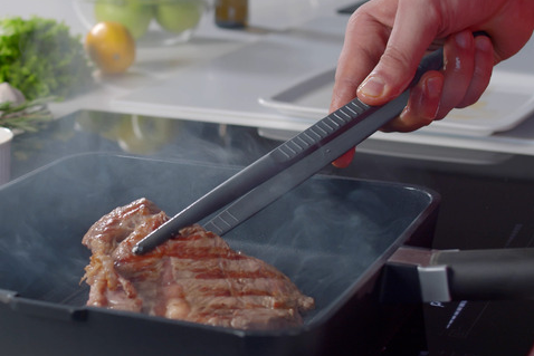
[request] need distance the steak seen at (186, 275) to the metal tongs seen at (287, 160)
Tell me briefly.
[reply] Around 97 millimeters, point to point.
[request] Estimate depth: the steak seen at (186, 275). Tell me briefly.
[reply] 898 millimeters.
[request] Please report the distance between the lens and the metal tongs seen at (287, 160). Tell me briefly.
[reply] 901 millimeters.
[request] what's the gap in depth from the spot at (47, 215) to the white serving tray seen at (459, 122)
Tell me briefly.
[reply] 212 millimeters farther.
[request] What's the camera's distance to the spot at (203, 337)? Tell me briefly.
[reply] Roughly 787 millimeters.
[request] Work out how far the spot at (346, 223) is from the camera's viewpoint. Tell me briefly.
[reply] It's roughly 993 millimeters from the lens.
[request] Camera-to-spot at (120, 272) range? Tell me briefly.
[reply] 910 millimeters from the camera.
